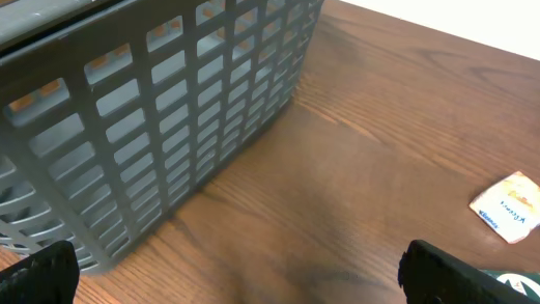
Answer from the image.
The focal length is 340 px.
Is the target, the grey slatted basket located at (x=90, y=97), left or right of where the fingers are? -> Left
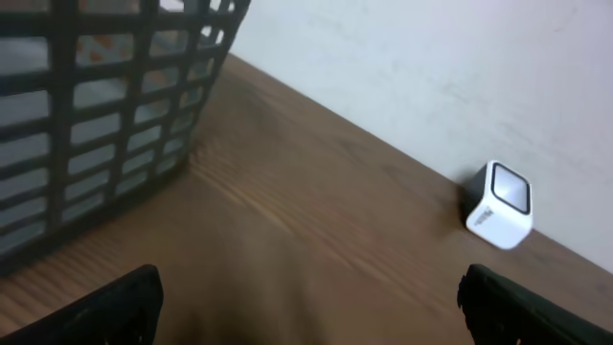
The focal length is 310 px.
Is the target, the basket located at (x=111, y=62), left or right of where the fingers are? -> Left
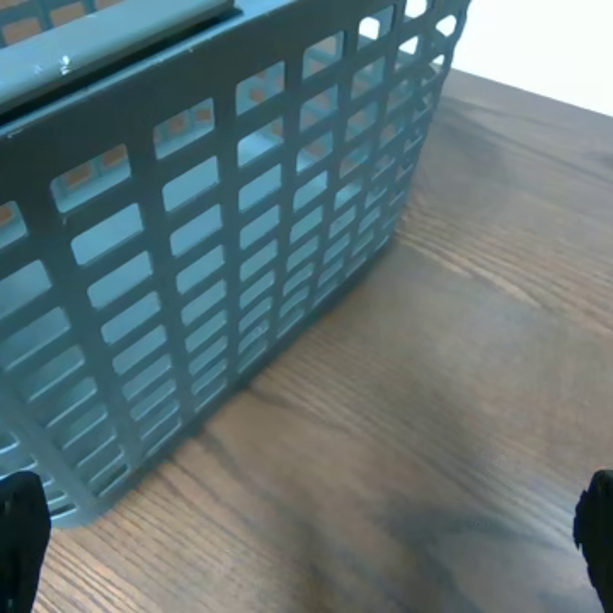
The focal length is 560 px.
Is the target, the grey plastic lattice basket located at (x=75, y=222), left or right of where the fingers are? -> Left
